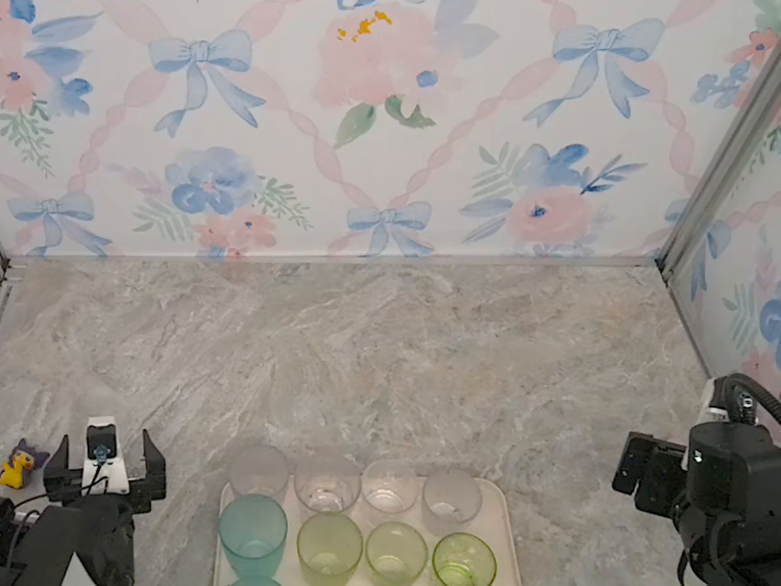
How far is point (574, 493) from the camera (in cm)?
96.6
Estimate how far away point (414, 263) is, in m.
1.26
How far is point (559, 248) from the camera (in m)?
1.29
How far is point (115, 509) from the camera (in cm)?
71.4
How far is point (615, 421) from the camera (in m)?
1.06
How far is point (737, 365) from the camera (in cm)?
110.4
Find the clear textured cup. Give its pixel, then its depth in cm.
(260, 470), 88.5 cm
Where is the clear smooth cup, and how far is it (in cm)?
(332, 483), 89.5 cm
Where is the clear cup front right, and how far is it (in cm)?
(501, 442), 102.1 cm
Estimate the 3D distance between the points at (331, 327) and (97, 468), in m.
0.52
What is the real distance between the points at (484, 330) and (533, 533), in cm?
35.3
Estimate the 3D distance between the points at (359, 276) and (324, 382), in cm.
24.1
